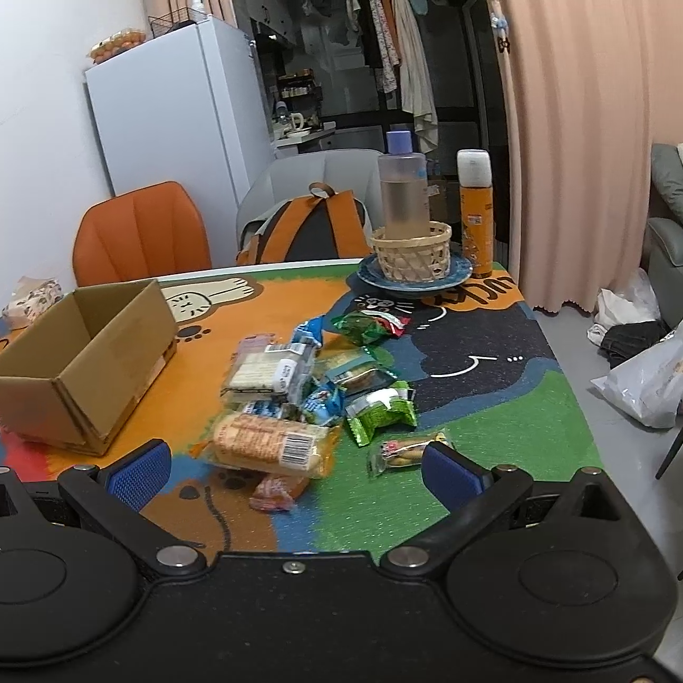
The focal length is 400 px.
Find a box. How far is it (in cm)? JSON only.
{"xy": [67, 384], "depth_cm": 30.5}
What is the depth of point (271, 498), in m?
0.270
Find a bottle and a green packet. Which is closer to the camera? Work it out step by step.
Bottle: pixel (404, 189), depth ~ 45.1 cm
Green packet: pixel (389, 405), depth ~ 31.4 cm
Compare the depths: 31.4 < 45.1
Answer: green packet
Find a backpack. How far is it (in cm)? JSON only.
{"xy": [313, 227], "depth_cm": 91.9}
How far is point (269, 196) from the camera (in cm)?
105.0
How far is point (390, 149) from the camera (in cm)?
45.1
